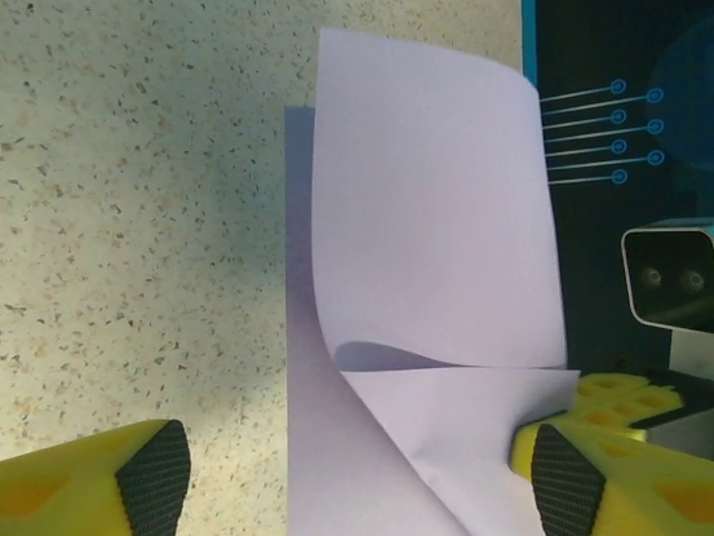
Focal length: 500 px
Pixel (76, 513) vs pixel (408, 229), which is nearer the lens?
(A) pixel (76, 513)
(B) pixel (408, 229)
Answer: (A)
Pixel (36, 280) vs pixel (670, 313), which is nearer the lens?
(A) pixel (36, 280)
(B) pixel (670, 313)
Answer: (A)
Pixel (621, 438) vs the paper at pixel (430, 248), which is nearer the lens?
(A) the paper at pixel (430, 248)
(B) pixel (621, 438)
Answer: (B)
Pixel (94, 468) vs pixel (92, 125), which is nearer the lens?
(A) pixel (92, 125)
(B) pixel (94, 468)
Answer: (B)
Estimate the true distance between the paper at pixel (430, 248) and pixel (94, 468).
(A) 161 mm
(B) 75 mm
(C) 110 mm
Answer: (C)
